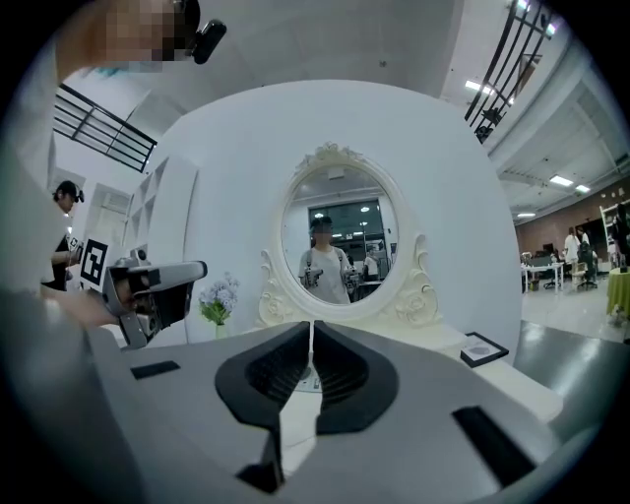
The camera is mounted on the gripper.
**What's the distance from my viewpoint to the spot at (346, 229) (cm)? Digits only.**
57.3

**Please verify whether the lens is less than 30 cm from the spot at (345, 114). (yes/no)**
no

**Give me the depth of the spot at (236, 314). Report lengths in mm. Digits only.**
617

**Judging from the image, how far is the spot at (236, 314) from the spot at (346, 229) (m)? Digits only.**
0.628

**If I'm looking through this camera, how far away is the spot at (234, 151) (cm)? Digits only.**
76.8

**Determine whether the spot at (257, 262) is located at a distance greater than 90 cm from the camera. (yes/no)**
no

